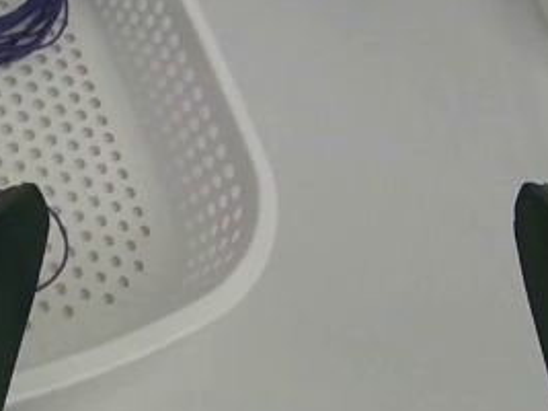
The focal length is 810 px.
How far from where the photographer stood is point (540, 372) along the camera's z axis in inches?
20.10

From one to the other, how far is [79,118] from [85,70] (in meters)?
0.033

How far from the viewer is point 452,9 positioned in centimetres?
63.1

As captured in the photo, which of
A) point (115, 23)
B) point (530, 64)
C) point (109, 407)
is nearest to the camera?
point (109, 407)

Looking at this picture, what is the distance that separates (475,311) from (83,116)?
26.7 cm

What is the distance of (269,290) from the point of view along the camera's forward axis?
0.465 metres

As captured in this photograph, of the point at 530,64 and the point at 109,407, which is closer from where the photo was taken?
the point at 109,407

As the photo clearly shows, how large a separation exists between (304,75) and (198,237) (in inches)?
6.49

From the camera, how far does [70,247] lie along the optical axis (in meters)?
0.426

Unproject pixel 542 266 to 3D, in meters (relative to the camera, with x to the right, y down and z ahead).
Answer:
(0.045, 0.010, 0.137)

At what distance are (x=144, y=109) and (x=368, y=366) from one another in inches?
7.61

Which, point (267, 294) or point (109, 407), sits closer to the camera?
point (109, 407)

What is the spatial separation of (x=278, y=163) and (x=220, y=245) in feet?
0.364

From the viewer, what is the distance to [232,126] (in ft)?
1.314

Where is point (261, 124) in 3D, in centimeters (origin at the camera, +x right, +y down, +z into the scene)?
(-0.8, -5.2, 51.2)

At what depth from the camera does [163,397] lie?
1.373 feet

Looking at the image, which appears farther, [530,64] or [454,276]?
[530,64]

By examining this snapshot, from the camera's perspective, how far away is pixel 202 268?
41.3cm

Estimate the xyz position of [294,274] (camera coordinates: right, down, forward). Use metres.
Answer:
(0.012, 0.039, 0.476)

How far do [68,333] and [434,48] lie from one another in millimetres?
347

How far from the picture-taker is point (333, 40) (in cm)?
56.8

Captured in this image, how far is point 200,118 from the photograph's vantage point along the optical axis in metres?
0.420

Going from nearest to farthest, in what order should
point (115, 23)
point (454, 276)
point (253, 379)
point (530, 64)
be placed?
point (253, 379) → point (115, 23) → point (454, 276) → point (530, 64)
